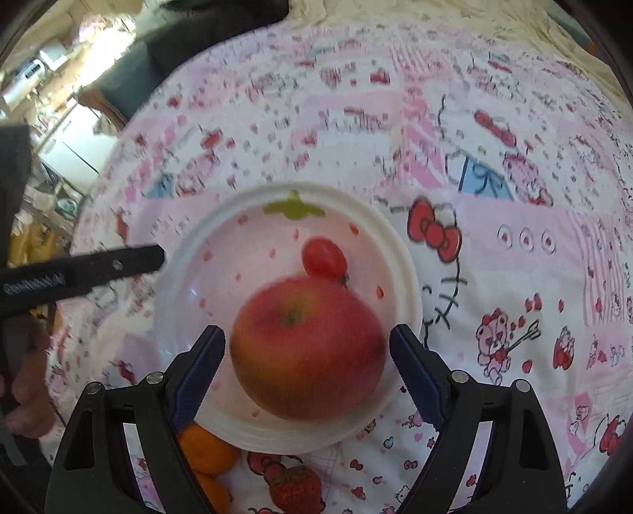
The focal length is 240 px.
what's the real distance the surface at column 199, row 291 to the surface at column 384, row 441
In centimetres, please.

18.3 cm

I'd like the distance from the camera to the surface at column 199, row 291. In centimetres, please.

19.6 cm

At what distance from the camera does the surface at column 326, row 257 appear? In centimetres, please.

16.1 cm

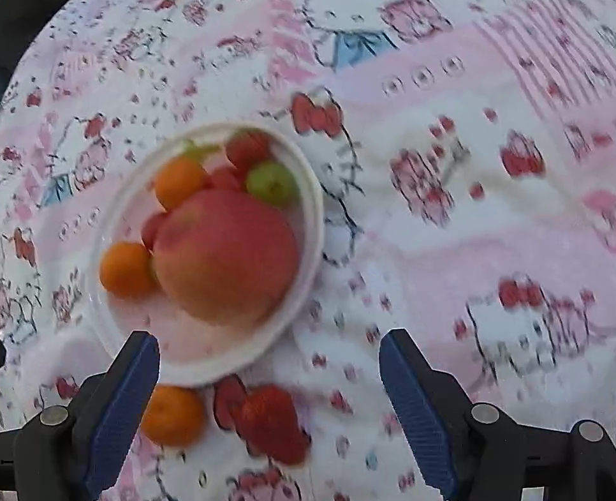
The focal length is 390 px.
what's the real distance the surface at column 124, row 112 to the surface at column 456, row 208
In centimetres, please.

33.8 cm

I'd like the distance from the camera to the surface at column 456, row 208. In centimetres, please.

21.4 cm

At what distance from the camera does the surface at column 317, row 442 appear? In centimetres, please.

19.9 cm

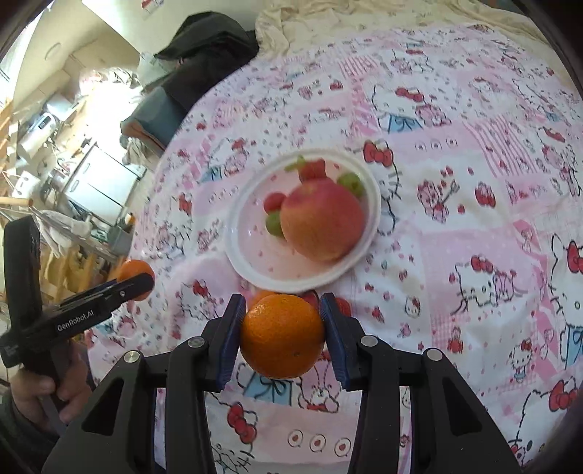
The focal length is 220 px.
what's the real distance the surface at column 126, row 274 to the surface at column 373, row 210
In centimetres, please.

26.5 cm

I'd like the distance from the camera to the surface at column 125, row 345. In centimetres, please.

26.7 cm

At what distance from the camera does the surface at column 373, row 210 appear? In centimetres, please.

22.0 cm

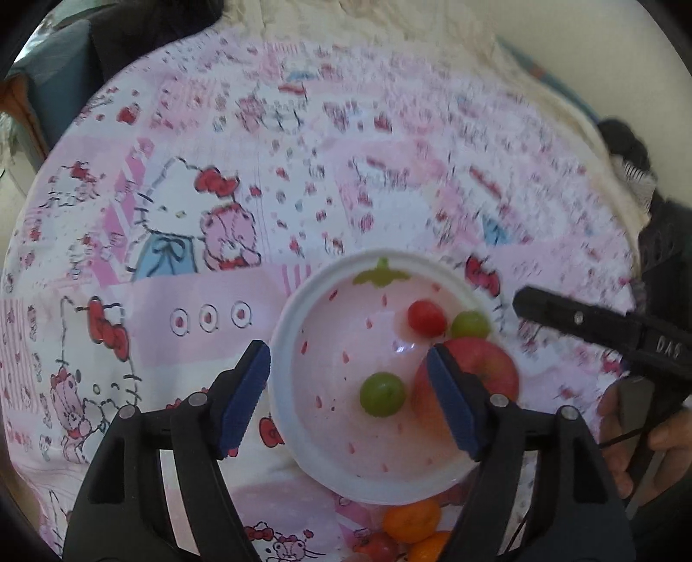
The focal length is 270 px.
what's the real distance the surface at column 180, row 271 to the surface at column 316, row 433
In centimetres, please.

14.5 cm

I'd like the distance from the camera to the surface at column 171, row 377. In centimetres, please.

14.2 cm

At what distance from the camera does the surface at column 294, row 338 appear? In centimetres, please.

17.2 cm

